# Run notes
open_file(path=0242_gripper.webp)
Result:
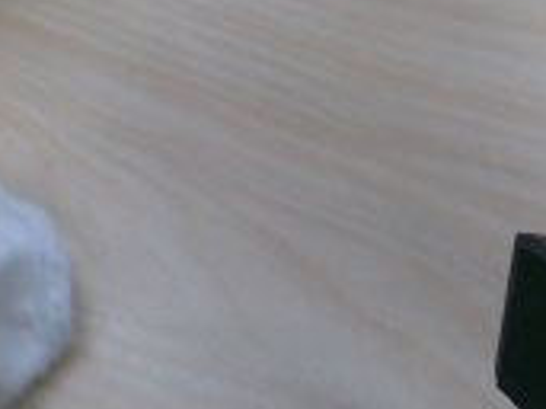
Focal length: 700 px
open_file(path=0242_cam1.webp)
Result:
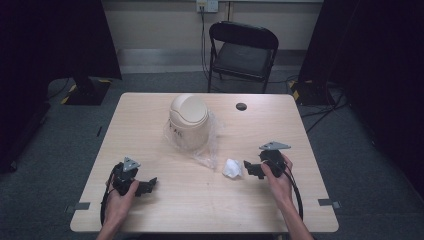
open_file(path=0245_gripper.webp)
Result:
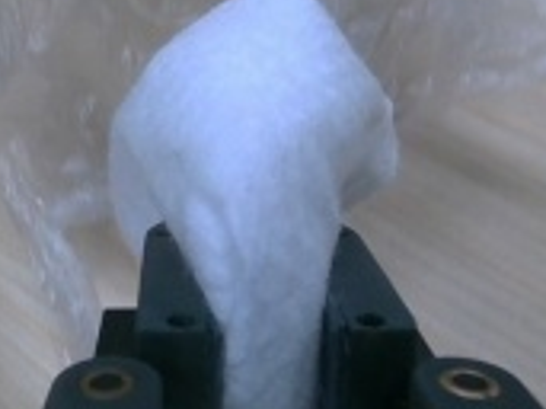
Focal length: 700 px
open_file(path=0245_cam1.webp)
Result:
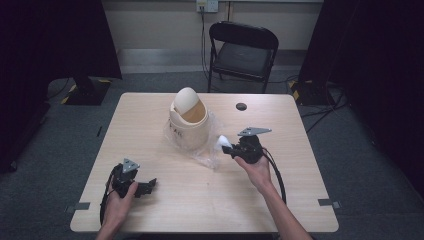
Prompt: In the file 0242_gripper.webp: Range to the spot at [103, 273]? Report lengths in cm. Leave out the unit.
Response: 15.4

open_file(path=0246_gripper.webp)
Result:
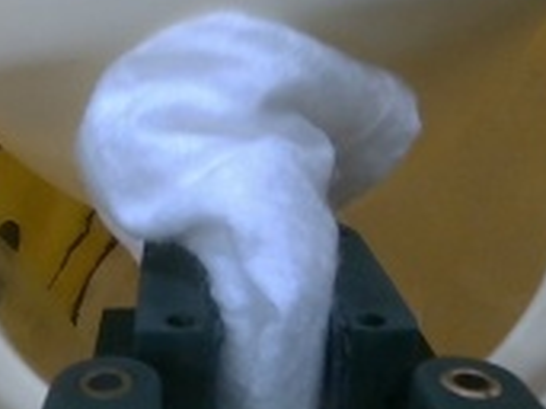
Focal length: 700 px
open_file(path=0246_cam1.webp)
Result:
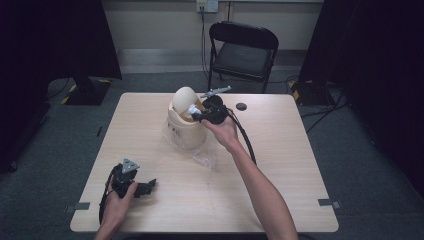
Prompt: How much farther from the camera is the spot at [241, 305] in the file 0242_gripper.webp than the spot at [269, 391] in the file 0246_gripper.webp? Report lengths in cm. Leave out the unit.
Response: 7.2

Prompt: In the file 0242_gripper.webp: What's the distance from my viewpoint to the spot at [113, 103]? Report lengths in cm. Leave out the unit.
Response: 18.0

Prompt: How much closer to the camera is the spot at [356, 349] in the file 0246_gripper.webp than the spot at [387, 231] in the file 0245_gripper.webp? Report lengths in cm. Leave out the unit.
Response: 14.5

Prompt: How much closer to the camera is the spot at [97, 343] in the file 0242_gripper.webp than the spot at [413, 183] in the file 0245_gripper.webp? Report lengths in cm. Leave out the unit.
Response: 8.8

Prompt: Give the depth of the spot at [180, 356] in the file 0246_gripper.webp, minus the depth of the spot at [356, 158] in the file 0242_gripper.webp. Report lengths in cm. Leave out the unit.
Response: -10.1

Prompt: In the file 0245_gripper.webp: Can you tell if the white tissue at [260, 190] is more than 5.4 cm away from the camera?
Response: Yes

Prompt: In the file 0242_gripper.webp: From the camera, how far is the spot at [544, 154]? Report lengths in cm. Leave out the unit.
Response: 18.0

